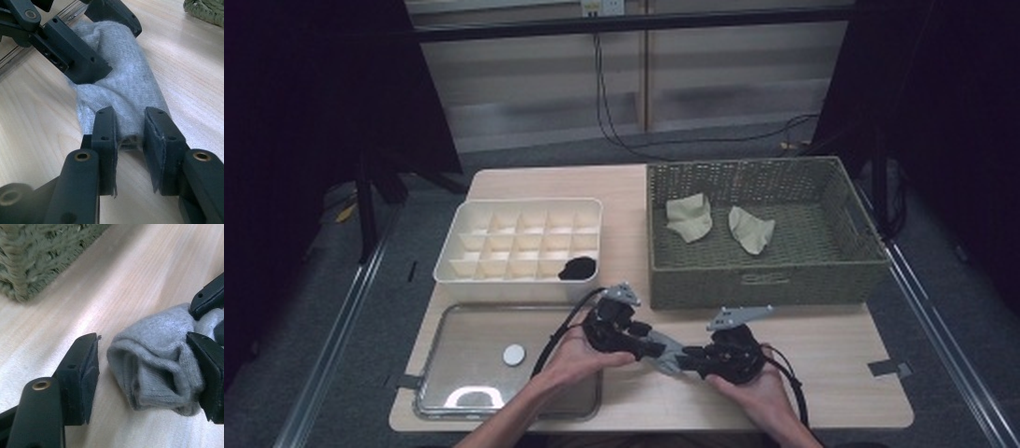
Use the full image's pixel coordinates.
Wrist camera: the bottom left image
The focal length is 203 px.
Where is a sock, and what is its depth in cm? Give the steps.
Pixel: (153, 364)
Endpoints: (112, 340), (198, 365)
Span in the image = √((198 − 112)² + (365 − 340)²) = 90 px
Real span ≈ 3.8 cm
Distance from the camera = focal length × real span ÷ span in the image = 203 × 3.8 ÷ 90 = 8.6 cm
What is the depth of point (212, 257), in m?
0.194
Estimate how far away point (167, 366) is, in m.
0.080
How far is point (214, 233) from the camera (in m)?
0.215
